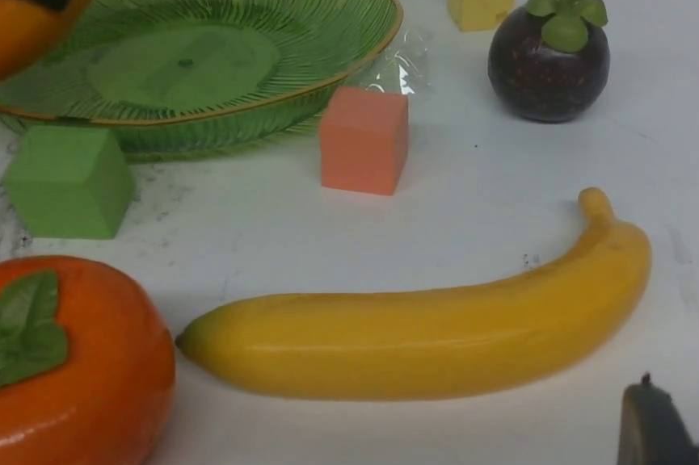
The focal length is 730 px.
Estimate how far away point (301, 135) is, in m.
0.39
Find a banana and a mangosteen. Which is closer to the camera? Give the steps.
Banana: at (441, 343), depth: about 25.4 cm
Mangosteen: at (549, 48), depth: about 37.1 cm
Depths: 25.4 < 37.1
Closer: banana
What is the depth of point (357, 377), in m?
0.25
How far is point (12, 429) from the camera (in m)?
0.19
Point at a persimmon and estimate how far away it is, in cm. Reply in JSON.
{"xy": [42, 347], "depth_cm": 20.5}
